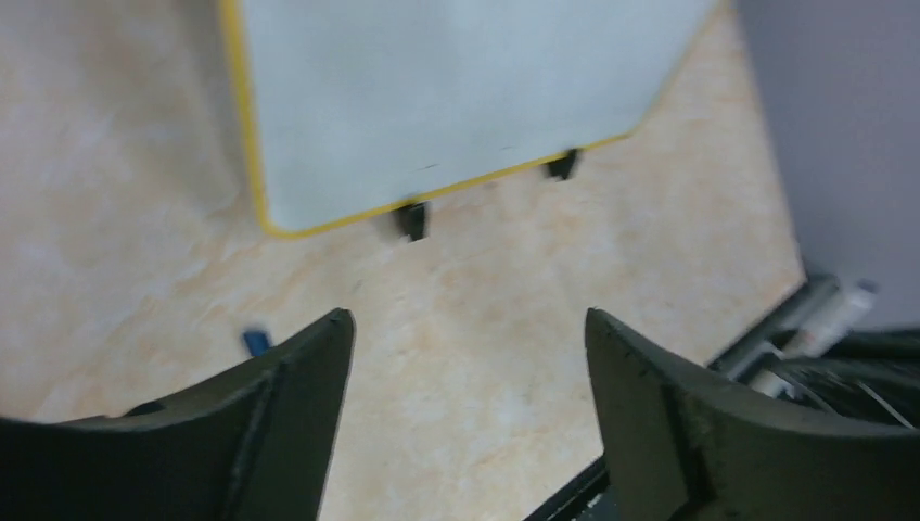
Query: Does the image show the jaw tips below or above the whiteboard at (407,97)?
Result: below
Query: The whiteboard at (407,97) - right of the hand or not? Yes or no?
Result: no
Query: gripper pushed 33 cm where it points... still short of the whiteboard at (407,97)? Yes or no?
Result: no
